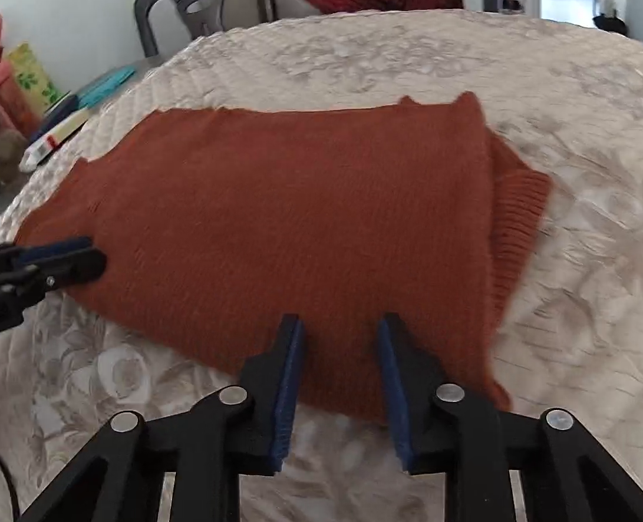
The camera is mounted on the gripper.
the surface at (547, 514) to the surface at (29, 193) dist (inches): 19.3
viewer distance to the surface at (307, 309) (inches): 4.9
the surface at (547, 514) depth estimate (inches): 1.8
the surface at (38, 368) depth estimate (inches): 6.2
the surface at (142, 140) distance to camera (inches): 10.1
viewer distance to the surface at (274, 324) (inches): 4.9
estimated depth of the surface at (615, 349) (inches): 4.0
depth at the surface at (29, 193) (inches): 12.7
